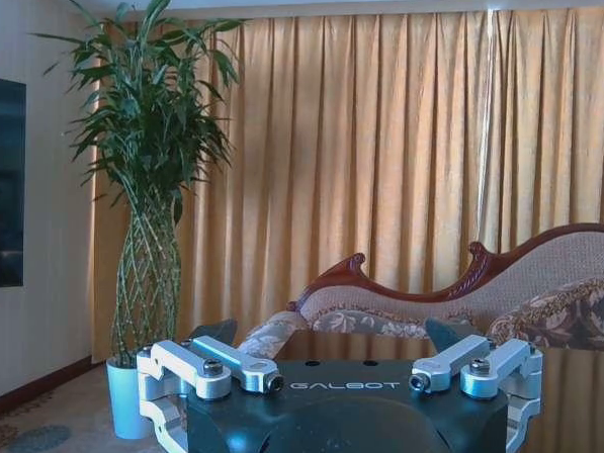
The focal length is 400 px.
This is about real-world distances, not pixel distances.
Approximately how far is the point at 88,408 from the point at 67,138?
157.8 centimetres

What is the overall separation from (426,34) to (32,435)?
118.56 inches

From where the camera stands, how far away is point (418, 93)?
2427mm

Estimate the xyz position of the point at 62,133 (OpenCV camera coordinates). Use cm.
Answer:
(-144.0, -55.6, 242.7)

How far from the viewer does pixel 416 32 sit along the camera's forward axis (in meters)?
2.429

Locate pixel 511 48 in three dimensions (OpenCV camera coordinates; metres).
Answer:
(1.255, -1.071, 2.357)

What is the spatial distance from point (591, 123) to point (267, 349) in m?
2.291

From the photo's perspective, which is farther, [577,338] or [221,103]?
[221,103]

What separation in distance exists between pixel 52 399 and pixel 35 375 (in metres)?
0.176

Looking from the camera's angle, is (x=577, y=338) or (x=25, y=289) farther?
(x=25, y=289)

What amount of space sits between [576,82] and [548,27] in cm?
36.5

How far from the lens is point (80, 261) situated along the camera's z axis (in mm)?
2611

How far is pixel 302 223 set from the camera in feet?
8.345

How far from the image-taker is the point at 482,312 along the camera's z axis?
1742 millimetres

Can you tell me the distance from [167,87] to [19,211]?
0.918 meters

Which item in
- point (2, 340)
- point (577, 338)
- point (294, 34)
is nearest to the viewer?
point (577, 338)

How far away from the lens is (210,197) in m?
2.620

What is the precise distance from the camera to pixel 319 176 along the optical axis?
2525mm

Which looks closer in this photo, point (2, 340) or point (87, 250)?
point (2, 340)

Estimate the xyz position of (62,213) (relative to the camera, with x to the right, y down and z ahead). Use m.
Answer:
(-1.457, -0.076, 2.447)

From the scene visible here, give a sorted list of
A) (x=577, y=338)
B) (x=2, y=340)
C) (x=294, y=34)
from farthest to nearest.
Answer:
(x=294, y=34) > (x=2, y=340) > (x=577, y=338)

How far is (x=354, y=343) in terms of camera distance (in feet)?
2.396

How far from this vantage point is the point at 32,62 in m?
2.207
